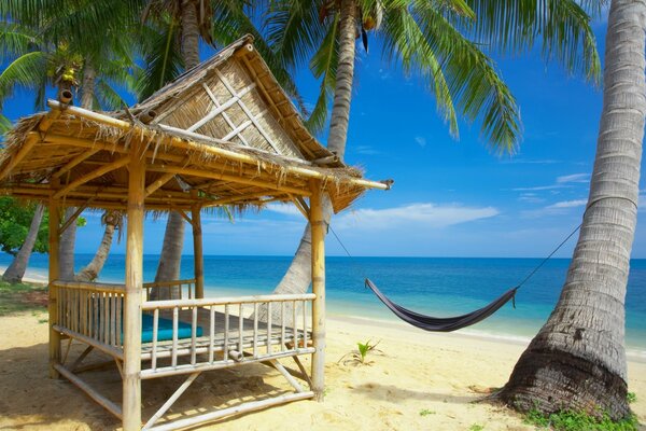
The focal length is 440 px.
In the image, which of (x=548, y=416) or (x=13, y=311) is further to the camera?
(x=13, y=311)

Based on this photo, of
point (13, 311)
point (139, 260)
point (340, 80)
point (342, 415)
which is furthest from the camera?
point (13, 311)

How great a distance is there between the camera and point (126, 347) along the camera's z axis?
129 inches

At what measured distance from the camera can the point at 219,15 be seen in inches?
352

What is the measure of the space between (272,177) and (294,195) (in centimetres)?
55

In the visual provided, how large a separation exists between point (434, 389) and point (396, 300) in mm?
21788

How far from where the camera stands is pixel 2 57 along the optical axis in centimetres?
1208

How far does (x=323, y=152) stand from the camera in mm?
4508

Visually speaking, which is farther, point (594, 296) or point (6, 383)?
point (6, 383)

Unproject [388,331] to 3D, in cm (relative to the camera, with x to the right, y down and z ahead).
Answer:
(172, 306, 1153)

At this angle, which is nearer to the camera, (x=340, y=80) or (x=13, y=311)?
(x=340, y=80)

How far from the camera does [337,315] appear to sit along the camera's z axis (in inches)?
624

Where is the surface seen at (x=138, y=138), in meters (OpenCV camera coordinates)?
(-1.42, -0.59, 3.37)

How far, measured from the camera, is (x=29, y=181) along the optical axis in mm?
4711

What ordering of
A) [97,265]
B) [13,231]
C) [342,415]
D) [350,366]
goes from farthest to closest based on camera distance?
[13,231], [97,265], [350,366], [342,415]

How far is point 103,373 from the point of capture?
4977mm

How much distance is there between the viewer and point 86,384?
13.7ft

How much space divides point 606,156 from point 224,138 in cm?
364

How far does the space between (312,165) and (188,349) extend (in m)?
2.08

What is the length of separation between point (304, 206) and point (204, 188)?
1778 millimetres

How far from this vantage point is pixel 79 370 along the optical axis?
15.9 ft

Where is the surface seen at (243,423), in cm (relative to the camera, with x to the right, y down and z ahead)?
(-68, 180, 377)

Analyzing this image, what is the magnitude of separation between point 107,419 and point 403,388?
305cm
